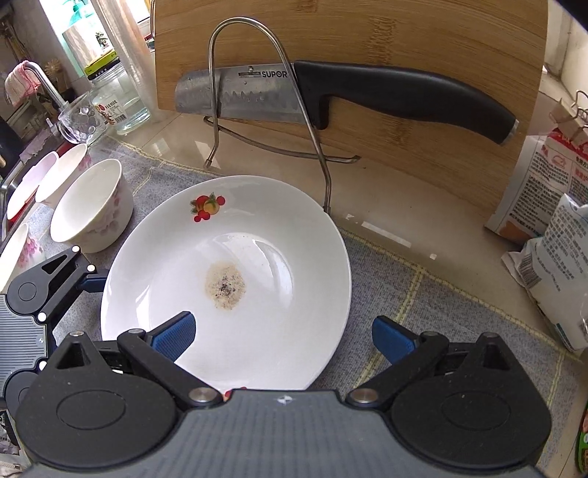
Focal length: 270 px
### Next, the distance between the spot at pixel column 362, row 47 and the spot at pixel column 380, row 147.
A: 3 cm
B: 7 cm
B

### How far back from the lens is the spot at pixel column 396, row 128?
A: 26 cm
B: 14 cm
B

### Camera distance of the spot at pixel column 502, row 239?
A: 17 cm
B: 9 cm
A

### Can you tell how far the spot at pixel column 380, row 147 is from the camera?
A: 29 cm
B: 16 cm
B

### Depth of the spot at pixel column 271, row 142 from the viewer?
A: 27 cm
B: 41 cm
A

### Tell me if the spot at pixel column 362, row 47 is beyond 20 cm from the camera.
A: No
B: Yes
A

